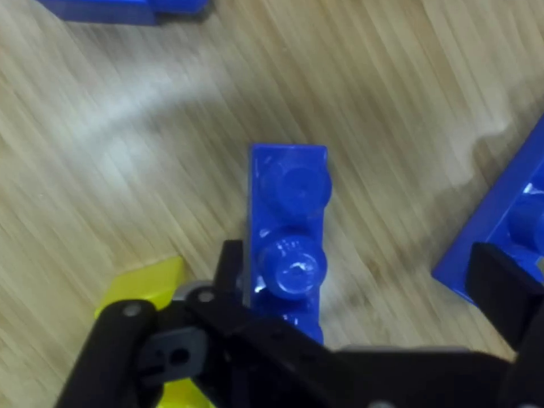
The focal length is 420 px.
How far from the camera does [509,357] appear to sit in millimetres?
223

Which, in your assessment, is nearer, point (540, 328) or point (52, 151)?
point (540, 328)

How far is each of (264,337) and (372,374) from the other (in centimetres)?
2.4

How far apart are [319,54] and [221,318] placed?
12.4cm

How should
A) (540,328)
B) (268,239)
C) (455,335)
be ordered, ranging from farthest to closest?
(455,335) > (268,239) > (540,328)

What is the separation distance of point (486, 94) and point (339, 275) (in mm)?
110

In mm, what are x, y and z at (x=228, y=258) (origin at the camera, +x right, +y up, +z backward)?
(-15, -18, -140)

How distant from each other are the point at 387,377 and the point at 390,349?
1.5 centimetres

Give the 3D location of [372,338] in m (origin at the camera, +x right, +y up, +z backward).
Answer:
(0.051, -0.067, -0.208)

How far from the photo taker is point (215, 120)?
17.8cm

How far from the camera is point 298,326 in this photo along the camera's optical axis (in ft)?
0.528

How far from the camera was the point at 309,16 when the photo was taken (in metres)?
0.177

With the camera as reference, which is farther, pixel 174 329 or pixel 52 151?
pixel 52 151

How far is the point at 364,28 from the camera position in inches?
7.11

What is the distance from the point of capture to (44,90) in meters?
0.166

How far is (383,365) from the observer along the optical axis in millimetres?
88

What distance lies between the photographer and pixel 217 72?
175 mm

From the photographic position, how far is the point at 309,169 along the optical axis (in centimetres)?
15.2

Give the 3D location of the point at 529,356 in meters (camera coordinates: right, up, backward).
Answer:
(0.052, -0.031, -0.083)

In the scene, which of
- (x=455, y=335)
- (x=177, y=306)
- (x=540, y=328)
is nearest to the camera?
(x=540, y=328)

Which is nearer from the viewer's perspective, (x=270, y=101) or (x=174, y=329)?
(x=174, y=329)

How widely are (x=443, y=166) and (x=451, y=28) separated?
0.062m

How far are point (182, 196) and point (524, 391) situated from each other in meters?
0.142
